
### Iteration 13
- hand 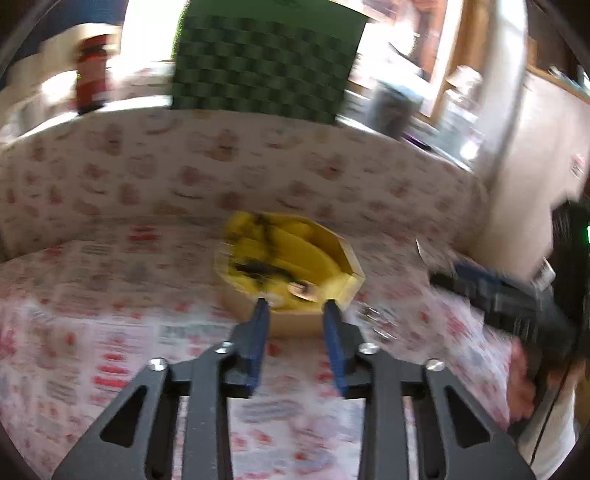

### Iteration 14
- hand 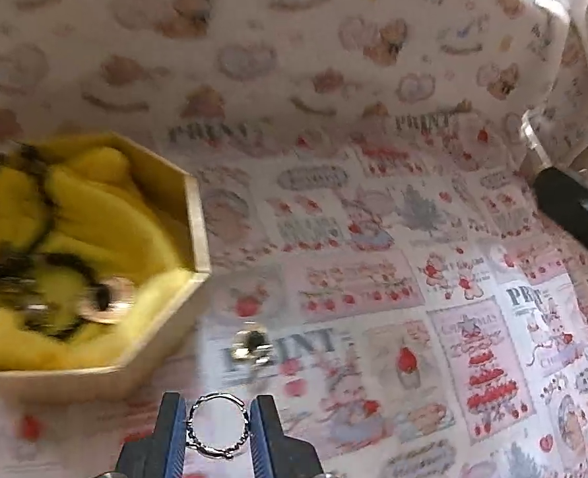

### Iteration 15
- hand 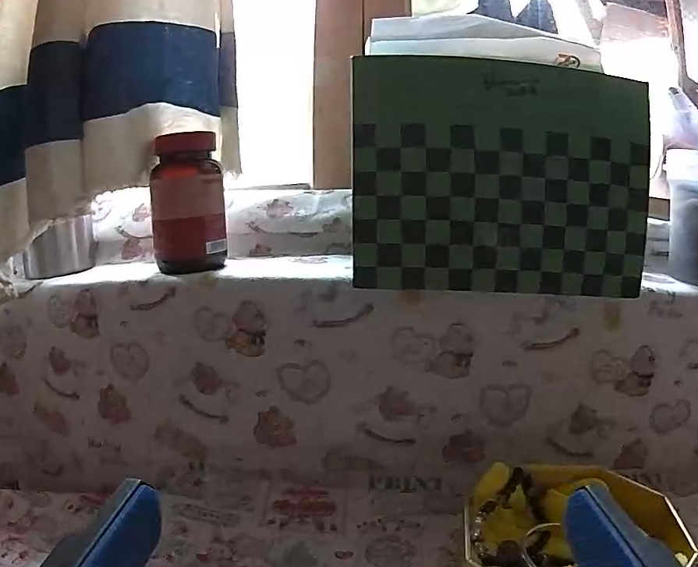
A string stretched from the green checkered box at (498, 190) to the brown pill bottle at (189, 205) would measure 8 in.
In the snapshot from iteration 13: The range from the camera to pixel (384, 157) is 11 in.
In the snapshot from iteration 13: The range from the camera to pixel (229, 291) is 7 in.
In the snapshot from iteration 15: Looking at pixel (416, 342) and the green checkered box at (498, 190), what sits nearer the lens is the green checkered box at (498, 190).
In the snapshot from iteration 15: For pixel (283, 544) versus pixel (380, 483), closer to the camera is pixel (283, 544).
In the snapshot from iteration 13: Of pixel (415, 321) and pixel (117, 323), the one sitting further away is pixel (415, 321).
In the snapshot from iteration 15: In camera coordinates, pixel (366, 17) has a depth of 17 in.
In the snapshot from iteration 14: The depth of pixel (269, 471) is 3 in.
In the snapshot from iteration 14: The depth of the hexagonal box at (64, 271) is 6 in.
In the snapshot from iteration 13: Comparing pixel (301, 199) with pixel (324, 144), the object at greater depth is pixel (301, 199).
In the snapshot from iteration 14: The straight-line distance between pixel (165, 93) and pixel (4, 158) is 4 in.
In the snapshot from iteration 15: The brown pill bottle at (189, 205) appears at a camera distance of 13 in.
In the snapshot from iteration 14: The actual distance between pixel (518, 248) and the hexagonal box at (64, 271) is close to 11 in.
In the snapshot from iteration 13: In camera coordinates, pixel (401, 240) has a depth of 13 in.
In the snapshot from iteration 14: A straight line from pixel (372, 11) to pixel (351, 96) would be 3 in long.
